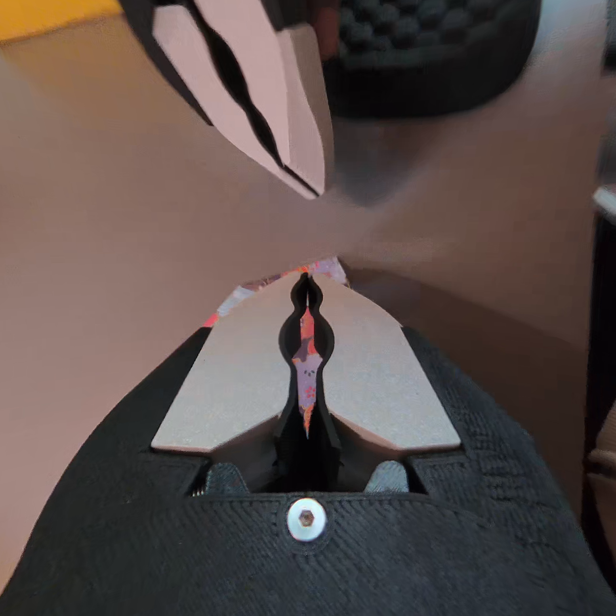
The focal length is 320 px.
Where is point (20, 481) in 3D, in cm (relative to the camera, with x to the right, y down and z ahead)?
(-16.0, 9.6, 18.1)

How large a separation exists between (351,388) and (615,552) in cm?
15.3

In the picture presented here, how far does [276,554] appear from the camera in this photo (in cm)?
4.7

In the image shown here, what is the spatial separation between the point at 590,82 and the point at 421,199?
99 mm

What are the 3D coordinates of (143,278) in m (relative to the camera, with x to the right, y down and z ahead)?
(-0.101, -0.018, 0.196)

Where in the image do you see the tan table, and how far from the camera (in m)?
(52, 249), 0.222 m

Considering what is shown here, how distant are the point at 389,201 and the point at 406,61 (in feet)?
0.233

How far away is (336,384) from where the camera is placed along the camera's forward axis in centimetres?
7.8

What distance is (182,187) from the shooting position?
0.675 ft

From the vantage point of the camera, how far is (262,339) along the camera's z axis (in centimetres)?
9.0

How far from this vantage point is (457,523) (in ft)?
0.163

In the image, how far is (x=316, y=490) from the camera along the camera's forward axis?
14.3 centimetres

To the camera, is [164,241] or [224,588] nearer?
[224,588]

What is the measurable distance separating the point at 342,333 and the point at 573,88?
18.1cm

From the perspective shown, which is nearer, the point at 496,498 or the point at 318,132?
the point at 496,498

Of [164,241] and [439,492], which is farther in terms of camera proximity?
[164,241]

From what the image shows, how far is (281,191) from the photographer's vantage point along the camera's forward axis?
186 millimetres

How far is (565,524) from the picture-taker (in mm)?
53
